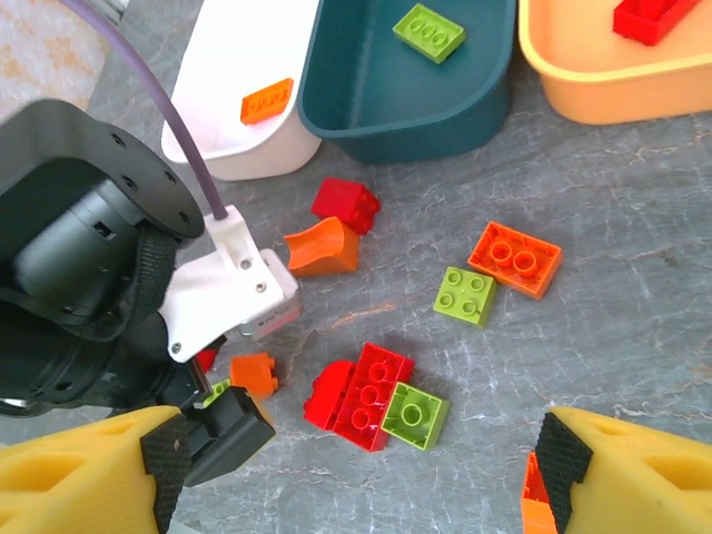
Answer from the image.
If the goal is to get the orange plate seen at (515,258) farther from the photo's vertical midline, should I tap its left or right side?
=> left
If you pan a magnifier upward starting at the photo's bottom edge, which of the lime square seen at (465,295) or the lime lego seen at (415,415) does it pass over first?
=> the lime lego
